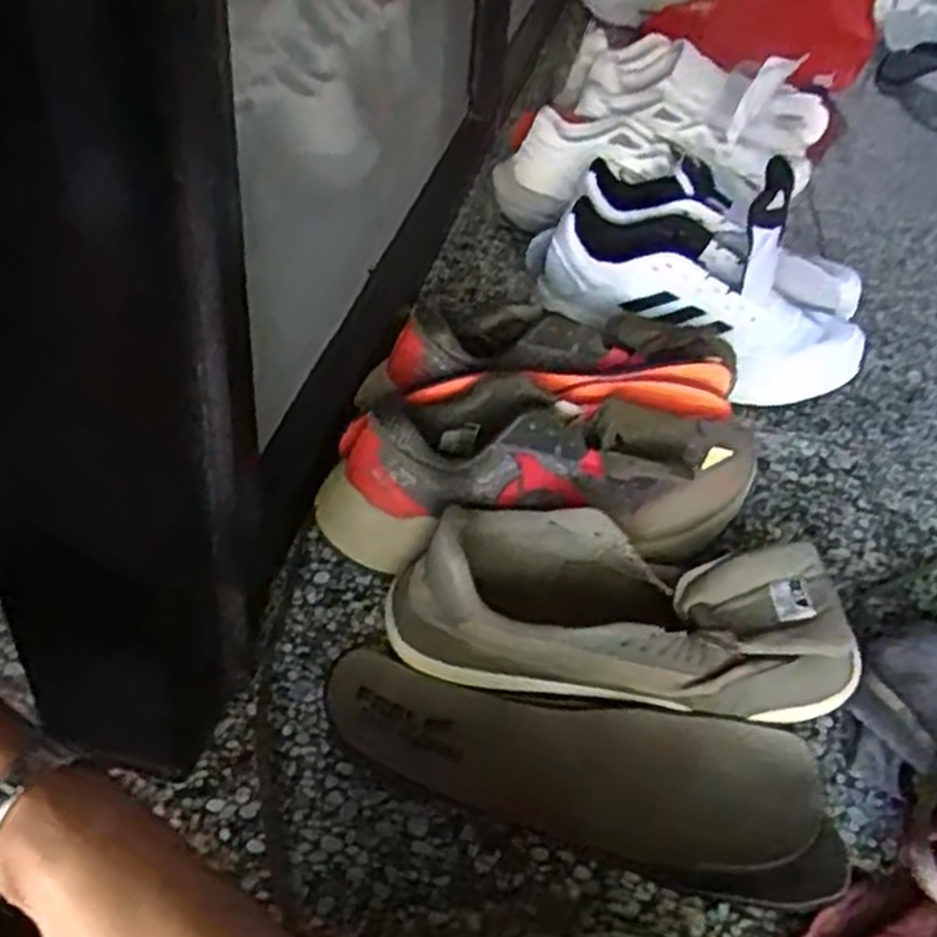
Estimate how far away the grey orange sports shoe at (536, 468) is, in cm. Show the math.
Opposite edges: (323, 482), (757, 460)
Physical span across the view ≈ 29.7 cm
Span in pixels = sqrt((757 - 323)^2 + (482 - 460)^2) = 435 px
Focal length ≈ 910 px
Distance from the camera = focal length * physical span / span in pixels = 910 * 29.7 / 435 = 62.1 cm
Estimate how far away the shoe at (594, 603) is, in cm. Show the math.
Opposite edges: (389, 587), (858, 643)
Physical span across the view ≈ 28.6 cm
Span in pixels = sqrt((858 - 389)^2 + (643 - 587)^2) = 472 px
Distance from the camera = focal length * physical span / span in pixels = 910 * 28.6 / 472 = 55.1 cm
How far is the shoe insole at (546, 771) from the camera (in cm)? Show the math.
Opposite edges: (329, 721), (825, 818)
Physical span across the view ≈ 28.1 cm
Span in pixels = sqrt((825 - 329)^2 + (818 - 721)^2) = 505 px
Distance from the camera = focal length * physical span / span in pixels = 910 * 28.1 / 505 = 50.6 cm
